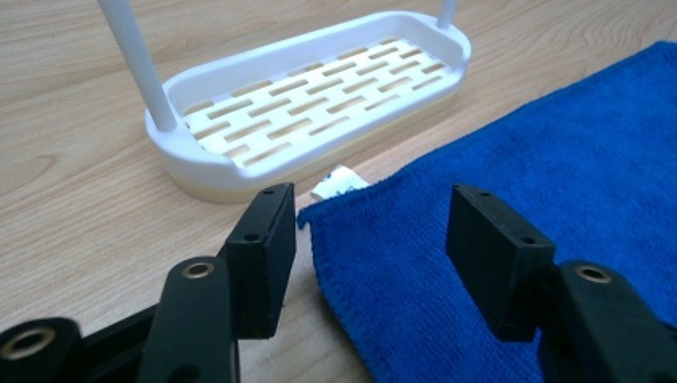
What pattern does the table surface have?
The table has a light wood-grain pattern.
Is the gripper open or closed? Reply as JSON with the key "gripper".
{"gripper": "open"}
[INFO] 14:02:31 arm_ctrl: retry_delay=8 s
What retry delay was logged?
8 s
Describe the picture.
A black gripper is over a blue cloth on a light wooden table, with a white slotted plastic rack behind it.
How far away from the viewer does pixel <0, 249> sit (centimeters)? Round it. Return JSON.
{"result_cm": 12}
